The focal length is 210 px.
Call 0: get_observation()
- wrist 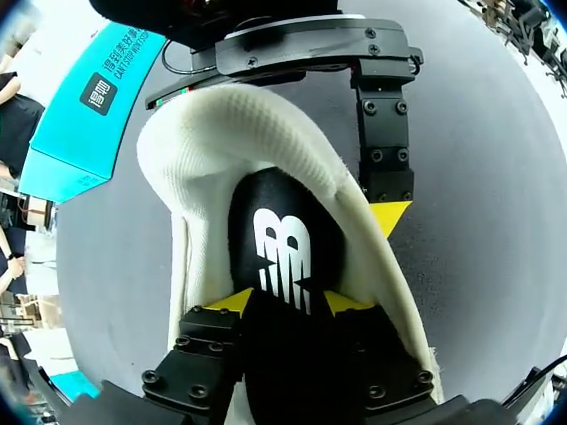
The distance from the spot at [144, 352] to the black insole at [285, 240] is 22.6 centimeters.
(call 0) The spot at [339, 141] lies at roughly 15.1 centimeters from the camera.
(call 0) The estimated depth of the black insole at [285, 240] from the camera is 10.2 centimeters.
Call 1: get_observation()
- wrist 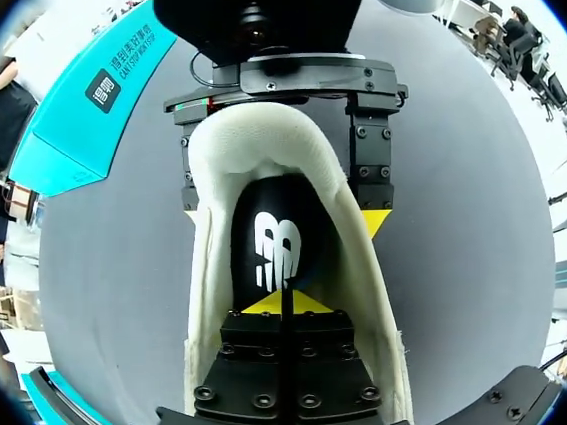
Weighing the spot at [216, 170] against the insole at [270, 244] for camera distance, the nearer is the spot at [216, 170].
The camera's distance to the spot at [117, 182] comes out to 20.8 centimeters.
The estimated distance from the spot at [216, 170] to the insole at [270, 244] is 5.7 centimeters.
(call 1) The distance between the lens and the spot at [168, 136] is 21.2 centimeters.
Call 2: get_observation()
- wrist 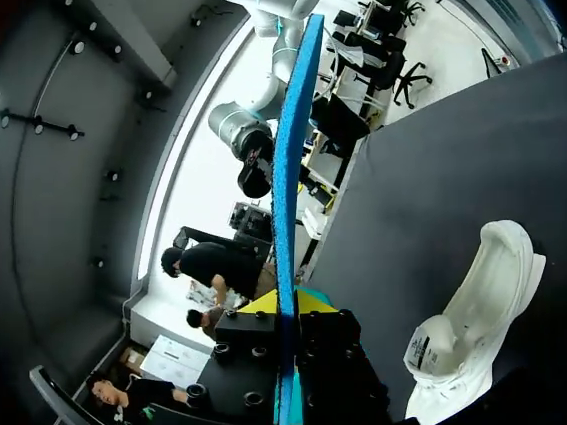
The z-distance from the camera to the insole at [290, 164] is 7.5 centimeters.
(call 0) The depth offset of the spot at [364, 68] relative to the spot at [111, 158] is -15.6 centimeters.
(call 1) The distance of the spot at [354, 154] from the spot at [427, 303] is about 13.7 centimeters.
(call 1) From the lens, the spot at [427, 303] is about 13.3 centimeters away.
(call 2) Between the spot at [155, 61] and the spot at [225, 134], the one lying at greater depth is the spot at [155, 61].
